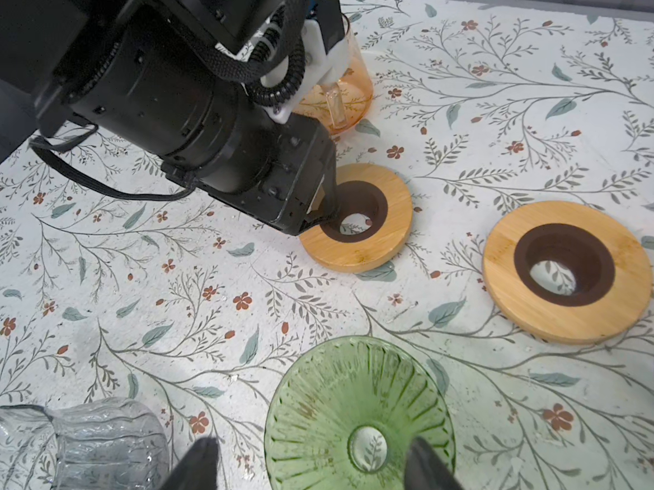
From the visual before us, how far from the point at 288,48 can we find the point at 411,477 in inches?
6.58

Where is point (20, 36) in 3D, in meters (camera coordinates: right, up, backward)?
(-0.100, 0.064, -0.118)

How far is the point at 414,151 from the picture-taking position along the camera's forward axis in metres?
0.374

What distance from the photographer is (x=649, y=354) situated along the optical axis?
0.833ft

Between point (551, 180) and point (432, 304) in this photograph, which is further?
point (551, 180)

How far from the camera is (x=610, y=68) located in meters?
0.374

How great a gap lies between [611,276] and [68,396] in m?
0.431

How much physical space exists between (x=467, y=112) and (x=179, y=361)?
1.148 feet

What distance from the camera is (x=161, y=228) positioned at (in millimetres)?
394

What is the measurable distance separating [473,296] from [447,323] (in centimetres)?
2.9

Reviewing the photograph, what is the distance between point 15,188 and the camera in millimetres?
479

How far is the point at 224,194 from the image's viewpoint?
0.242 m

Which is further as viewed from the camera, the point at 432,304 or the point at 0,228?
the point at 0,228

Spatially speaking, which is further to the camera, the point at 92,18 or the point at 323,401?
the point at 323,401

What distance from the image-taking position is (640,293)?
24.7 cm

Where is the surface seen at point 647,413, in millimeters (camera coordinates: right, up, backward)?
(195, -96, -239)

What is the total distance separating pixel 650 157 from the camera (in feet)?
1.050
